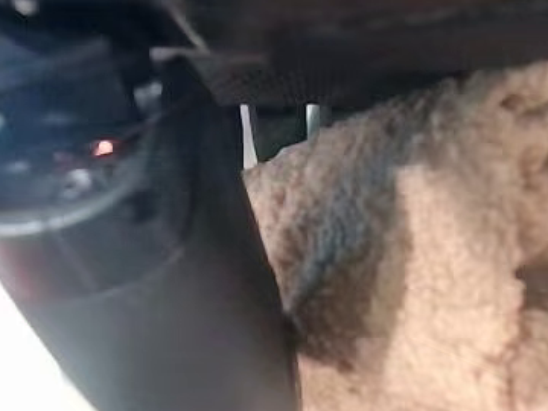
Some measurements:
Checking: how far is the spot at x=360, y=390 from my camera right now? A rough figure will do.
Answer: Approx. 3 in
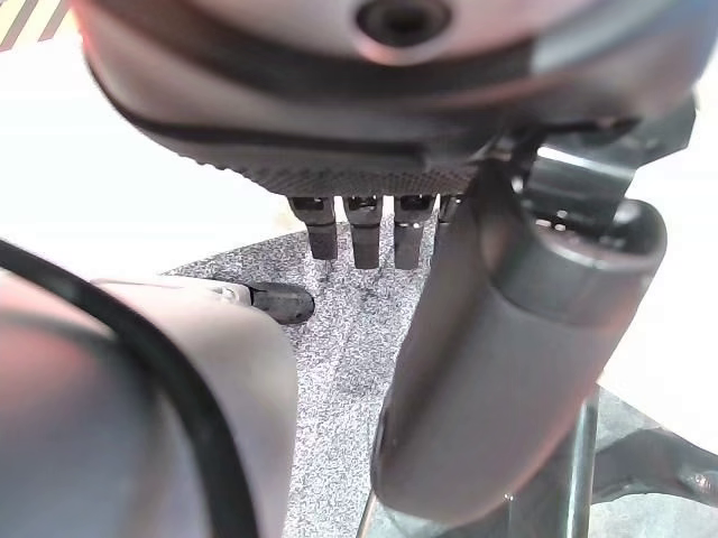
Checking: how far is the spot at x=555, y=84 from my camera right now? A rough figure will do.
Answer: Approx. 2 in
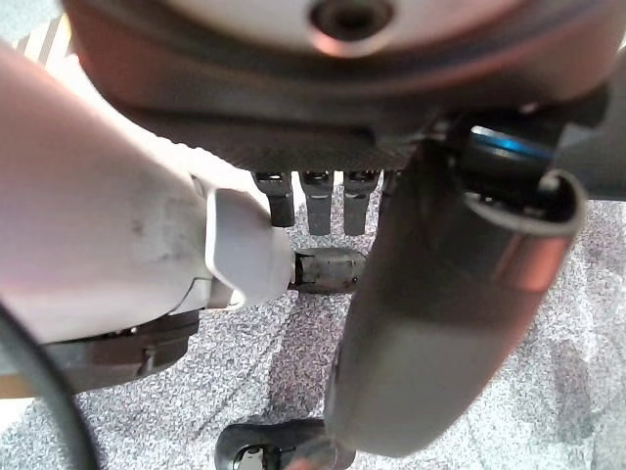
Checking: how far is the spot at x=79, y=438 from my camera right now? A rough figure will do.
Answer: Approx. 4 in
